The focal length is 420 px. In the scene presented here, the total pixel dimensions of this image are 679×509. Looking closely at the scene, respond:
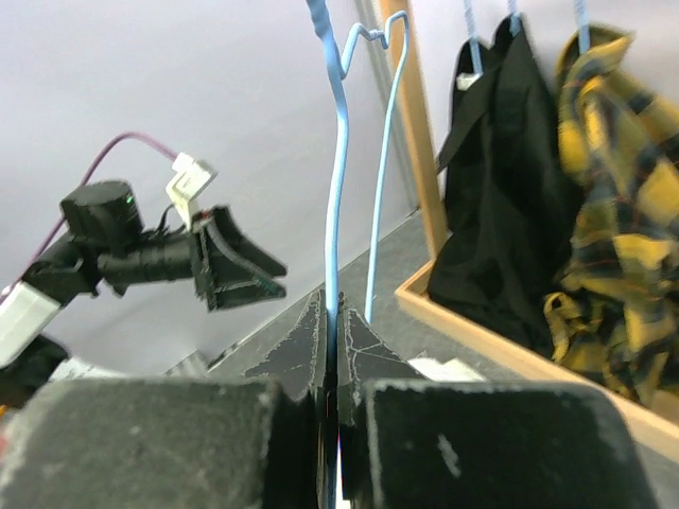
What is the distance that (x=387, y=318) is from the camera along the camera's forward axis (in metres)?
0.863

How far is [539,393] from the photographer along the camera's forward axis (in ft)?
0.110

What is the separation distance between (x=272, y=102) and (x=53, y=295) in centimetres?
60.0

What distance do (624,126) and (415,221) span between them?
685 millimetres

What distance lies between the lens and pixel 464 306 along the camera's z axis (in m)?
0.742

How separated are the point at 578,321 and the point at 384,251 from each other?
551 millimetres

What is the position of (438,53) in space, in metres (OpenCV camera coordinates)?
(0.208, -0.424, 0.862)

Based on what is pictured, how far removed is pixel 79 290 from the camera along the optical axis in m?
0.467

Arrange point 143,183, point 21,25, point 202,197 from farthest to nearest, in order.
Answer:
point 202,197 → point 143,183 → point 21,25

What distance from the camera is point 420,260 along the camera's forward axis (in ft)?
3.221

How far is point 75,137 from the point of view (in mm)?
717

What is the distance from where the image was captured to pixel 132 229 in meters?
0.440

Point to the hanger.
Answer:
[337, 191]

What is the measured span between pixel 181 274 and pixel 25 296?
17.5 cm

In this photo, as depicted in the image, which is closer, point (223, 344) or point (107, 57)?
point (107, 57)

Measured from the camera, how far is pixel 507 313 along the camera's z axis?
669 millimetres

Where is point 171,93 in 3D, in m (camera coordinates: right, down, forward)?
(-0.319, -0.308, 0.780)
